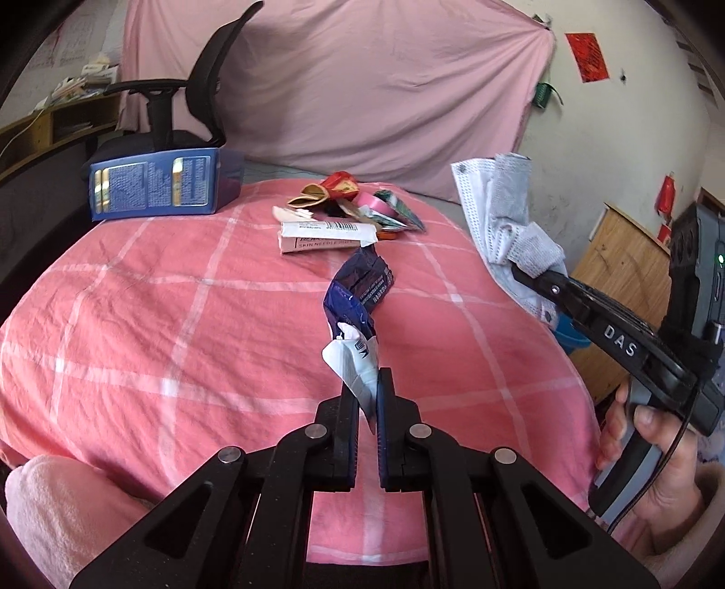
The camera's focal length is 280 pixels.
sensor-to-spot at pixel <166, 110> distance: 17 inches
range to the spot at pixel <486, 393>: 7 inches
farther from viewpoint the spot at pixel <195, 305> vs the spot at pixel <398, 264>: the spot at pixel <398, 264>
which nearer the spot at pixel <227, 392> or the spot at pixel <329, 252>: the spot at pixel <227, 392>
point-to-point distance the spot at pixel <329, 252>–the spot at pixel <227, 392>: 6 inches
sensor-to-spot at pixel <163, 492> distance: 3 inches
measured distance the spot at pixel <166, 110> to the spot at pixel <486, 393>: 33 inches
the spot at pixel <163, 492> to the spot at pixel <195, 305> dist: 5 inches
